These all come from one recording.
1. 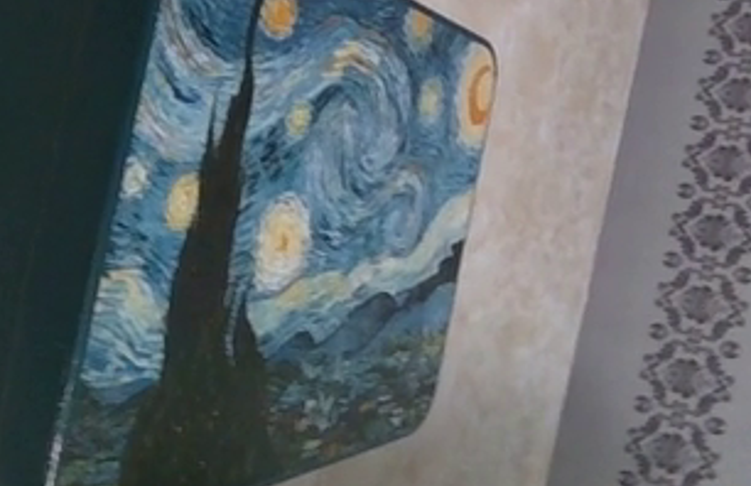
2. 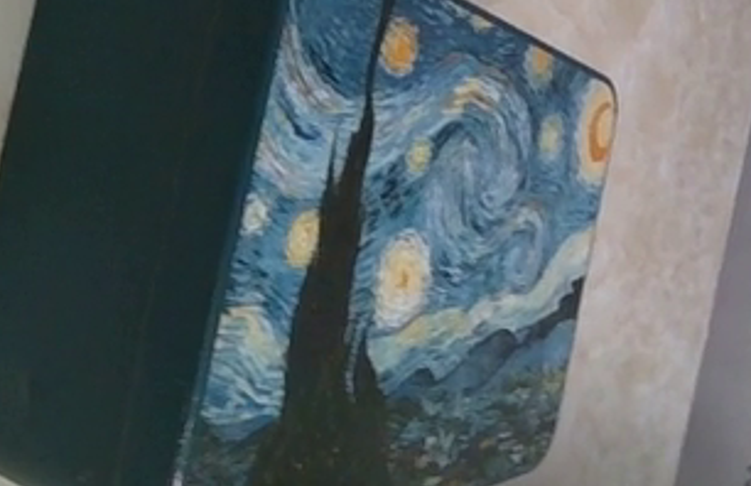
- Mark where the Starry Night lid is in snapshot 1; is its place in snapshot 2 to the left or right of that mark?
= right
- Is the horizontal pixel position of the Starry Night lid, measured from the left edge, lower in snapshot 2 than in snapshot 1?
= no
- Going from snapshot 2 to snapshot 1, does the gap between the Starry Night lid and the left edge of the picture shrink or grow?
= shrink
